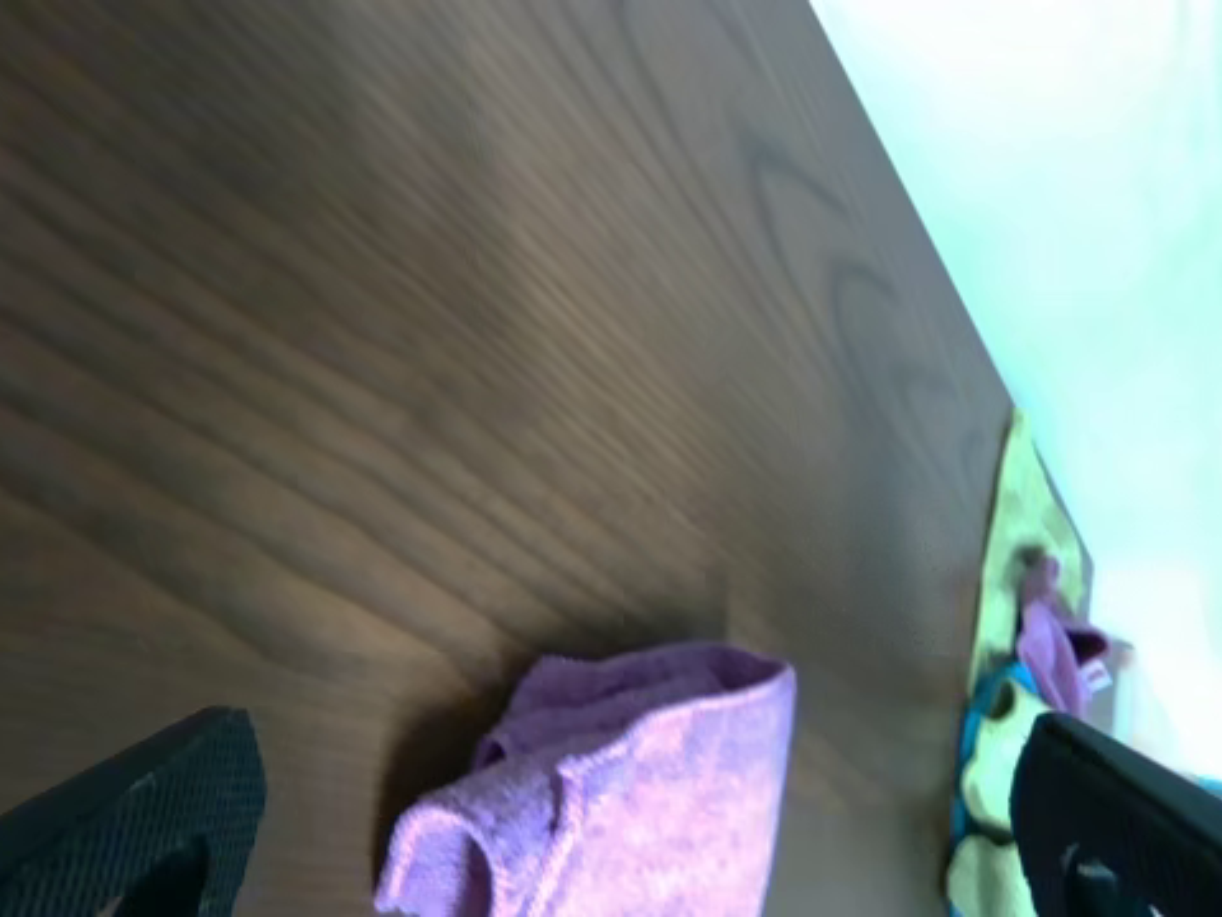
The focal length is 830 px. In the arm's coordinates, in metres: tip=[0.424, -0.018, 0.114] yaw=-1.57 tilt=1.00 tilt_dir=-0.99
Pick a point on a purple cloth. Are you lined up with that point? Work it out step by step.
Purple cloth: at (609, 813)
Where the gripper would land if lowered vertically: (150, 626)
Error right in the picture ≈ 0.100 m
Error up in the picture ≈ -0.059 m
Picture right, in the arm's axes = (cos(yaw), sin(yaw)) = (cos(-1.57), sin(-1.57)) = (0.001, -1.000)
Picture up, in the arm's axes = (-sin(yaw), cos(yaw)) = (1.000, 0.001)
Move = error right * picture right + error up * picture up = 0.100 * (0.001, -1.000) + (-0.059) * (1.000, 0.001) = (-0.059, -0.100) m
New position = tip + move = (0.424, -0.018) + (-0.059, -0.100) = (0.365, -0.118) m
Length of the move = sqrt((-0.059)^2 + (-0.100)^2) = 0.116 m
Lined up (within 0.02 m)? 0.116 >= 0.02, so no
